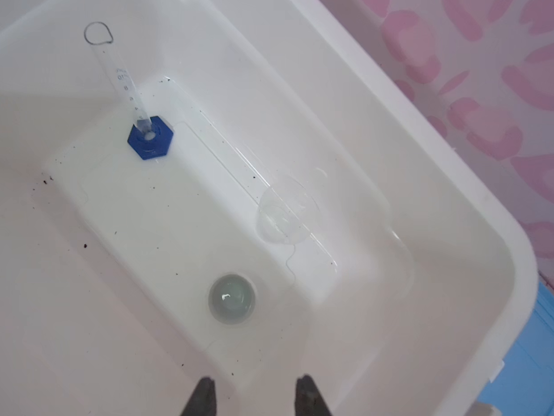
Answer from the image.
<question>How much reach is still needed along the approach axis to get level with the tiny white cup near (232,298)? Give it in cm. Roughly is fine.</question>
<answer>17 cm</answer>
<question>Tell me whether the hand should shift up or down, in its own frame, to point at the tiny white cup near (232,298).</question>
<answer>down</answer>
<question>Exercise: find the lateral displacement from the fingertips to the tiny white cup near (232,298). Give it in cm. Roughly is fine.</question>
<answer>2 cm left</answer>
